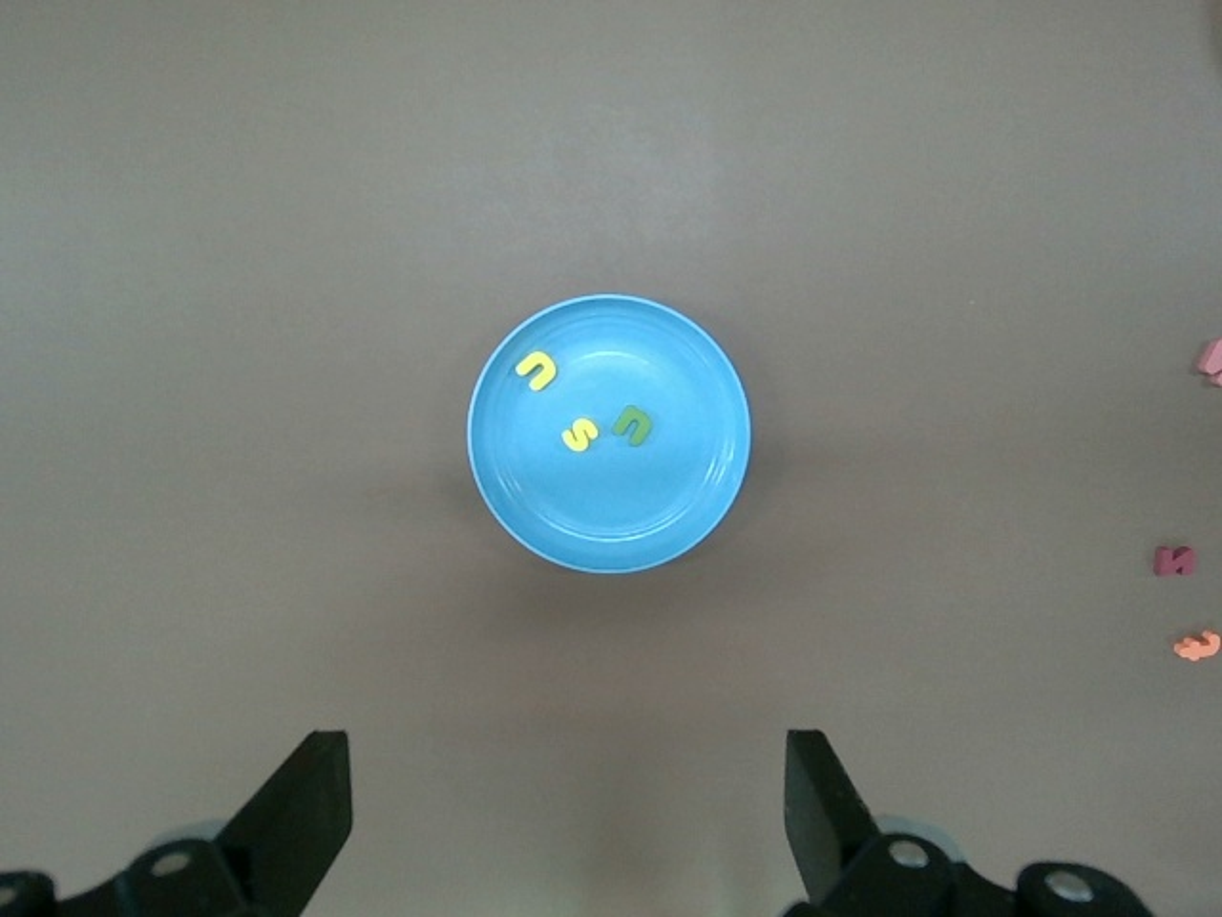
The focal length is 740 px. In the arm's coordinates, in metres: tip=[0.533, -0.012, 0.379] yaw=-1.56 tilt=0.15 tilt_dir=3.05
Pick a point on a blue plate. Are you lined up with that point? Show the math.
Blue plate: pixel (608, 421)
Going straight down, the gripper lands at: (610, 427)
Gap right in the picture ≈ -0.002 m
Gap up in the picture ≈ 0.005 m
Picture right, in the arm's axes = (cos(yaw), sin(yaw)) = (cos(-1.56), sin(-1.56)) = (0.011, -1.000)
Picture up, in the arm's axes = (-sin(yaw), cos(yaw)) = (1.000, 0.011)
Move = gap right × picture right + gap up × picture up = -0.002 × (0.011, -1.000) + 0.005 × (1.000, 0.011) = (0.005, 0.002) m
New position = tip + move = (0.533, -0.012) + (0.005, 0.002) = (0.538, -0.010) m
Length of the move = √(0.005² + 0.002²) = 0.005 m
Lined up (within 0.02 m)? 0.005 < 0.02, so yes
